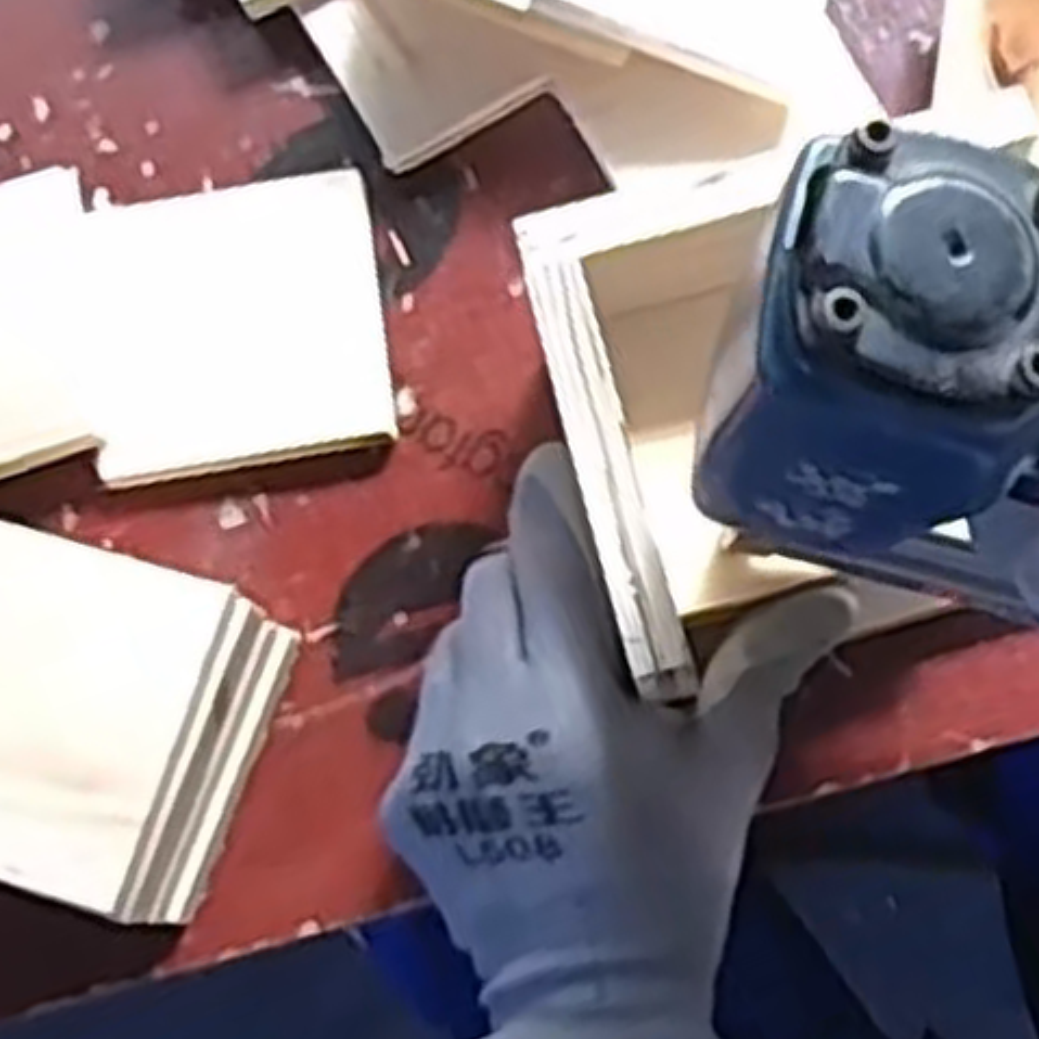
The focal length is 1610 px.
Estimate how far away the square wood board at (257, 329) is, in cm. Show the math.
Edges: (82, 362), (385, 315)
Physical span ≈ 9.9 cm
Span in the image = √((385 - 82)² + (362 - 315)²) = 307 px
Depth = focal length · physical span / span in the image = 1610 · 9.9 / 307 = 51.9 cm
